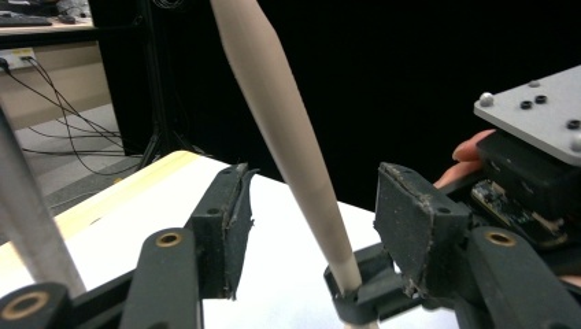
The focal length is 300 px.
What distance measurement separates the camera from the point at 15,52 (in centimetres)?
123.1

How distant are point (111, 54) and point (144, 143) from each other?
0.47 m

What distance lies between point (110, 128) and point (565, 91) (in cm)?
215.4

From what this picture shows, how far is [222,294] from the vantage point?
0.258ft

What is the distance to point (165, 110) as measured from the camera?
1.41 meters

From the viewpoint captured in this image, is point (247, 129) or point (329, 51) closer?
point (329, 51)

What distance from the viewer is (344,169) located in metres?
1.23

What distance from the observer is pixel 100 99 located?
1627mm

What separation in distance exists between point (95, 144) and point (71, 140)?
13.7 cm

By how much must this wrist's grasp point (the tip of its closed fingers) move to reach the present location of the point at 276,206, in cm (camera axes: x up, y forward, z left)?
(-6.2, 38.7, 3.4)

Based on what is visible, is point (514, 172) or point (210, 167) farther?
point (210, 167)

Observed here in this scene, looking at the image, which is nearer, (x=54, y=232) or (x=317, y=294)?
(x=54, y=232)

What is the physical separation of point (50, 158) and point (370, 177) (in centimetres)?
181.1

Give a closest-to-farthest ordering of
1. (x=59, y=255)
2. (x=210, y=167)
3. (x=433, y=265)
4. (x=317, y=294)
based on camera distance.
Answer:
(x=433, y=265), (x=59, y=255), (x=317, y=294), (x=210, y=167)

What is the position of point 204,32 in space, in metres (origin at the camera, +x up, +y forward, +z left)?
(0.554, 1.236, 0.357)

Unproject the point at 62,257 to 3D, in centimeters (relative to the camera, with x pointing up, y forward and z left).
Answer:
(-4.9, 15.8, 12.2)

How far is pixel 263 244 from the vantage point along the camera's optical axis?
42.5cm

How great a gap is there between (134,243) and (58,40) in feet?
3.09

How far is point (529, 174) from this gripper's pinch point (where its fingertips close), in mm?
95

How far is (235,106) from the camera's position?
1.34 m

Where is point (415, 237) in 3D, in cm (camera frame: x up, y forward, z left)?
(-2.1, 8.4, -3.5)

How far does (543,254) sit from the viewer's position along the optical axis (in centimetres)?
13.3

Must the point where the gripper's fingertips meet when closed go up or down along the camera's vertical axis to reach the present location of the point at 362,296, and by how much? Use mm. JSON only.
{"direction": "down", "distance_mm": 57}

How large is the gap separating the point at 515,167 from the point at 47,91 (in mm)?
1798

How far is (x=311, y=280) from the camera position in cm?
38.1

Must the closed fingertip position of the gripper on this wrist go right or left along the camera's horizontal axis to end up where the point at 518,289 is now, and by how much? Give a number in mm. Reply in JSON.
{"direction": "right", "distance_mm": 32}

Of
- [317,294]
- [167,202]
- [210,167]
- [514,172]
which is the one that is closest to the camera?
[514,172]
